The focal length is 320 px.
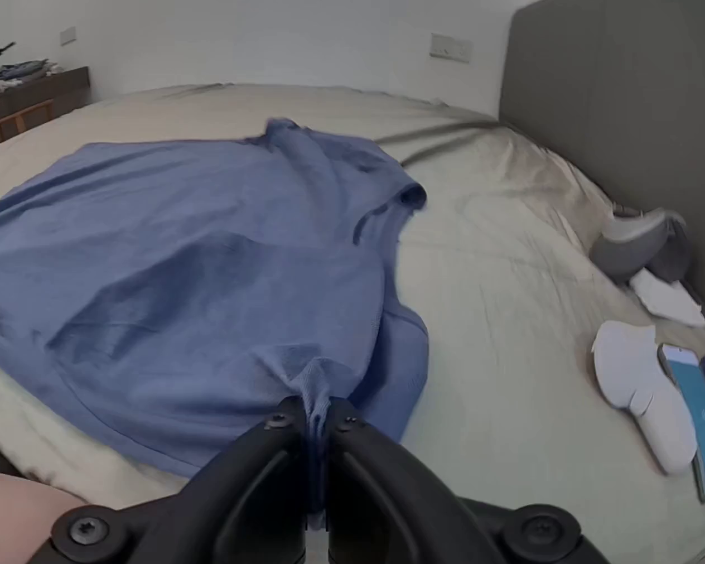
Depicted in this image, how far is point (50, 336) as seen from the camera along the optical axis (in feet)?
0.45

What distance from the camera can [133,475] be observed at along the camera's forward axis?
11.3 cm

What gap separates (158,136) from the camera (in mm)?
520

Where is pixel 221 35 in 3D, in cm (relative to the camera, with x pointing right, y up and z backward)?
(-57.5, 113.6, -107.2)

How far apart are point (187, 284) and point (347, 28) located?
135.3cm

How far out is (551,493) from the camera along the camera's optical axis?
129 mm

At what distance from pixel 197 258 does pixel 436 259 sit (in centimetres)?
19.4

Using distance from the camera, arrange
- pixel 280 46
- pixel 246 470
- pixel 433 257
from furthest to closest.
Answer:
1. pixel 280 46
2. pixel 433 257
3. pixel 246 470

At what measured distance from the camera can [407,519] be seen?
53 mm

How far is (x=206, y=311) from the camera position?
7.38 inches

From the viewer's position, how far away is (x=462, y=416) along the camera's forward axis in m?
0.16

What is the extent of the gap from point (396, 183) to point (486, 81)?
1.18 meters

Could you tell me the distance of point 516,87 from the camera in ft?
3.06

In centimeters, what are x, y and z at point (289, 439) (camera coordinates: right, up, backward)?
(-1.6, -4.3, -7.9)

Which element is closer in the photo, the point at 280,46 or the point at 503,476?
the point at 503,476

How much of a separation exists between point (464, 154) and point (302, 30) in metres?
1.05

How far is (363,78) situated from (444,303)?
1300 mm

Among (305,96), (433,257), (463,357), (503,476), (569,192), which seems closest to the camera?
(503,476)

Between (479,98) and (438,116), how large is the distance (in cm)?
50.8

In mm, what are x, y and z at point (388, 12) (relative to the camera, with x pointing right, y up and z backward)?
(181, 1088, -979)

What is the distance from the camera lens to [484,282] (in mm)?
252

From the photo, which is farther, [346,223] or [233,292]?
[346,223]

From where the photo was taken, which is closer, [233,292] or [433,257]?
[233,292]
